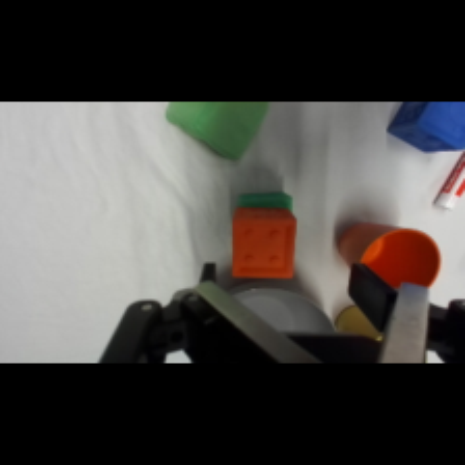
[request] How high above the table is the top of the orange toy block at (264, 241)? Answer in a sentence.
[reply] Its top is 0.099 m up.
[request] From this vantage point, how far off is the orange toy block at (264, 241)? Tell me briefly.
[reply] 0.228 m.
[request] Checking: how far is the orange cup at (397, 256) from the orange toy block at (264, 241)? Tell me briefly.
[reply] Roughly 0.190 m.
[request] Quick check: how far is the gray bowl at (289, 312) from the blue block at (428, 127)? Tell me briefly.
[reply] Straight line: 0.263 m.
